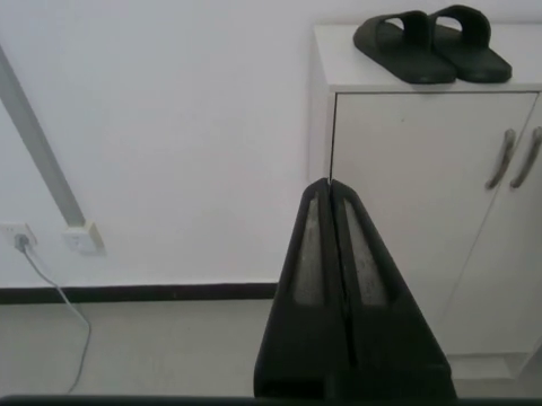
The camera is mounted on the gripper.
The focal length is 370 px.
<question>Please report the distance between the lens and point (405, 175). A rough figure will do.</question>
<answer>The depth of point (405, 175) is 41cm.</answer>
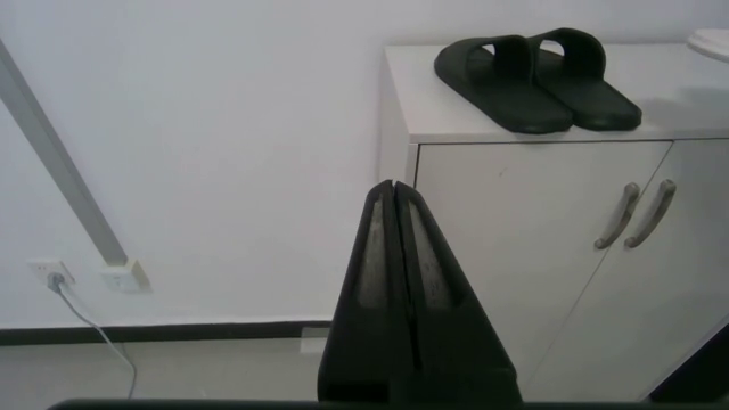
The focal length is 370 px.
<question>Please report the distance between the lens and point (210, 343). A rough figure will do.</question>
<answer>The depth of point (210, 343) is 83cm.</answer>
